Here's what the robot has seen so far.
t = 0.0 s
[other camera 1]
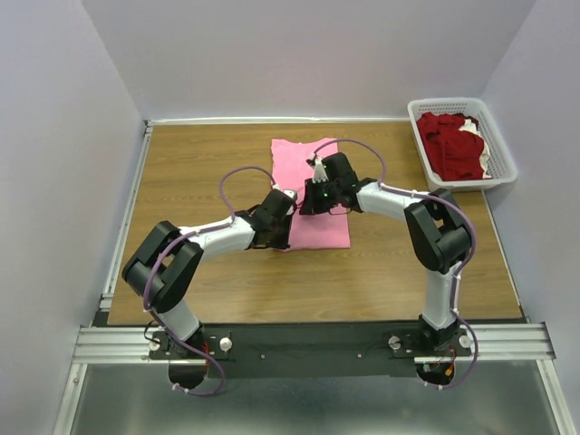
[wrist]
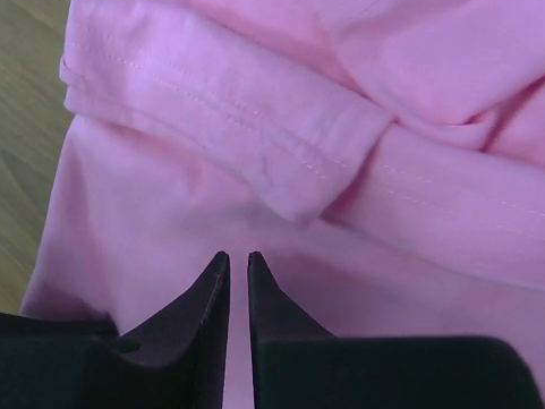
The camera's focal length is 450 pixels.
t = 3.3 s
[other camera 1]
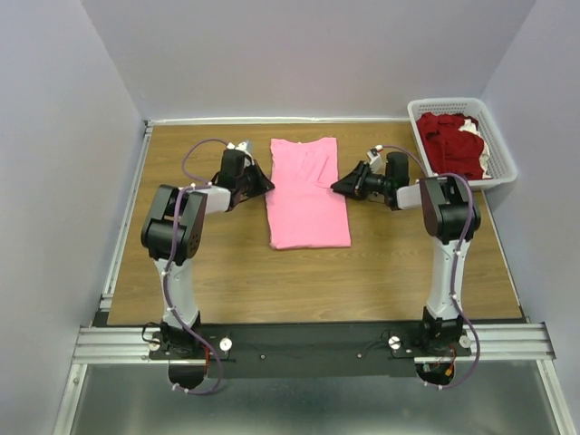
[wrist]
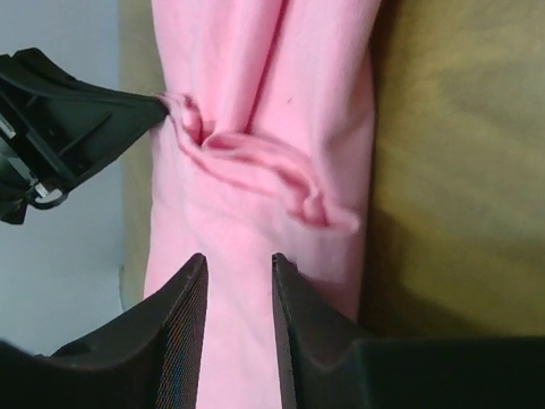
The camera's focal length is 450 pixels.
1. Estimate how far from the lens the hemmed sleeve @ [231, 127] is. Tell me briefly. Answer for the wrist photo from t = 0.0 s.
The camera is 15.6 centimetres from the hemmed sleeve @ [231, 127].
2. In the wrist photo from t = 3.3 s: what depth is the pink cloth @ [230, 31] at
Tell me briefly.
17.0 centimetres, roughly.
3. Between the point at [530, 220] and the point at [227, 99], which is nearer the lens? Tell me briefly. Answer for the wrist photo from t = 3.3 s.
The point at [530, 220] is nearer the lens.
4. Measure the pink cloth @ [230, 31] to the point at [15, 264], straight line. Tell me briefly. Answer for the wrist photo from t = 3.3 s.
Best guess: 77.8 centimetres.
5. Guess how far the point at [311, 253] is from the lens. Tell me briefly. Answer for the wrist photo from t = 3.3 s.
Approximately 12.8 centimetres.
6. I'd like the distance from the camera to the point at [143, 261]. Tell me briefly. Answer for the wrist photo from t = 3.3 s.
That's 57.2 centimetres.
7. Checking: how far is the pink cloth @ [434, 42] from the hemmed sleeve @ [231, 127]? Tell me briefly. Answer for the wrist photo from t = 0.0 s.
The distance is about 7.0 centimetres.
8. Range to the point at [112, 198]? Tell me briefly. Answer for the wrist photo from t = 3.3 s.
Close to 80.3 centimetres.
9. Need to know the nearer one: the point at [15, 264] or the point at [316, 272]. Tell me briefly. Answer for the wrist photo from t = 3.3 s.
The point at [316, 272] is nearer.
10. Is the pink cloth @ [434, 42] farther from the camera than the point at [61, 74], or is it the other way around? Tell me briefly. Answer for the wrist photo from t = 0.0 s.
The point at [61, 74] lies farther out.
